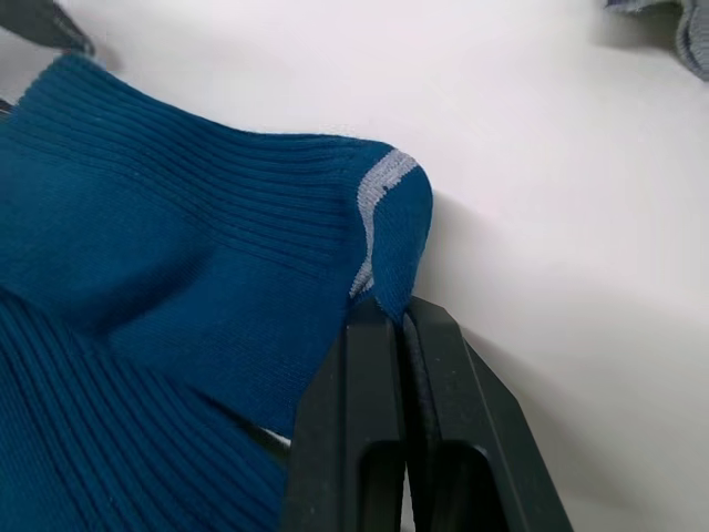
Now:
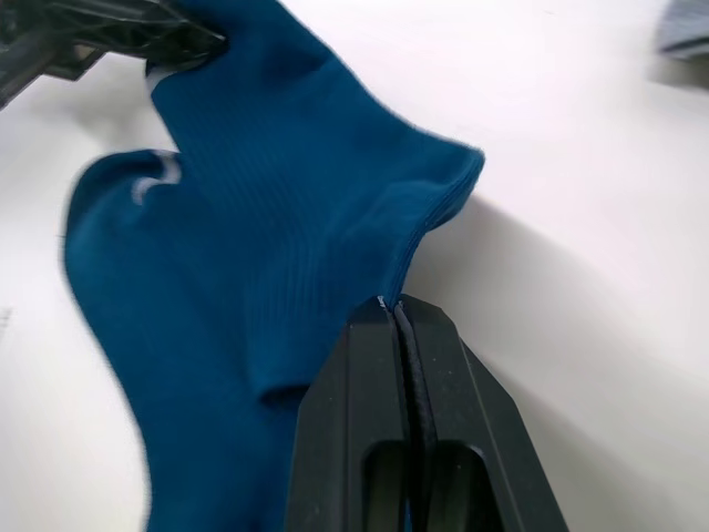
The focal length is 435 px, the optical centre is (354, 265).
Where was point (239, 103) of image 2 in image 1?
[66, 113]
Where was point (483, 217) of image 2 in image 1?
hidden
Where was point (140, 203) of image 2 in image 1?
out of view
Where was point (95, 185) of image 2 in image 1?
out of view
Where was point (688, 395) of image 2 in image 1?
[691, 478]
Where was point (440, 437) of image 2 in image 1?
on the gripper
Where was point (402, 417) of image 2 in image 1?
on the gripper
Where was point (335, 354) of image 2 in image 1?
on the gripper
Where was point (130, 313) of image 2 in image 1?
out of view
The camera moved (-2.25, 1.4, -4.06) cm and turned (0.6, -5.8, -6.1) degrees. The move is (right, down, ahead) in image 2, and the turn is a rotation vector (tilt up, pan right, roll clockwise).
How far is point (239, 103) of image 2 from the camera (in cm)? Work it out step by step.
In image 1: (66, 113)
Lens distortion: small
Without the rotation = (66, 113) rotated by (-0.6, 5.8, 6.1) degrees = (142, 101)
Parallax in x = 142 - 239 = -97 px
Pixels from centre = 142 - 354 = -212 px
Depth = (focal length * move right - pixels from centre * move ahead) / parallax = (435 * (-2.25) - (-212) * (-4.06)) / (-97) = (-978.75 - 860.72) / (-97) = -1839.47 / (-97) = 19.0 cm
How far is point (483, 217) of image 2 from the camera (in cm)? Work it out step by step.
In image 1: hidden, so can't triangulate
Depth by eye ~ 15.4 cm
